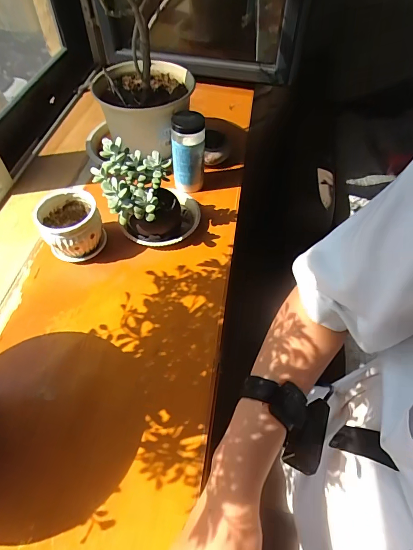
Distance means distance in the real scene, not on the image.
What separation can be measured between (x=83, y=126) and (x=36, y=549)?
2.799 ft

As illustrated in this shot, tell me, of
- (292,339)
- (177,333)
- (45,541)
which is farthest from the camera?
(177,333)

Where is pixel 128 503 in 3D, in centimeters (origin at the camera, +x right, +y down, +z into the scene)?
(-9.2, 27.0, 41.1)

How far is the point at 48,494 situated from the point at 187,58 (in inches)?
38.74

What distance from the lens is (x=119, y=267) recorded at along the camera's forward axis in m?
0.617

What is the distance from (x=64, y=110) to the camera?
939mm

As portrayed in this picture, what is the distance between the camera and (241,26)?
45.62 inches

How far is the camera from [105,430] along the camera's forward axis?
1.508 ft

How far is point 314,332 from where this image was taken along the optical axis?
35.1 cm

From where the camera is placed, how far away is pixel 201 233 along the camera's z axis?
0.663m

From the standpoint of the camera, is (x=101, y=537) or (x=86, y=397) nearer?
(x=101, y=537)

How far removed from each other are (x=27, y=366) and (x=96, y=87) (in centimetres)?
53.3

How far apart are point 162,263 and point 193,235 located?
0.085m

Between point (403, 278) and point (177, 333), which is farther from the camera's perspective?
point (177, 333)

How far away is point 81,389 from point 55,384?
3.8 centimetres

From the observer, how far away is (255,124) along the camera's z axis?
3.799 feet

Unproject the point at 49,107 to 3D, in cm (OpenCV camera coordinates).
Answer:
(-40.7, -43.6, 90.5)

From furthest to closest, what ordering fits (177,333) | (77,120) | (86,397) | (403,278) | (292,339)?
(77,120), (177,333), (86,397), (292,339), (403,278)

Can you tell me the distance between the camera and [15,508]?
403mm

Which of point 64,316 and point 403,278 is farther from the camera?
point 64,316

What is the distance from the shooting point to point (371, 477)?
1.100 feet

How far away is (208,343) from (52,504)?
0.276m

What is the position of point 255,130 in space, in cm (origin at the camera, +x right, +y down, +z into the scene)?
(16.4, -49.0, 117.6)
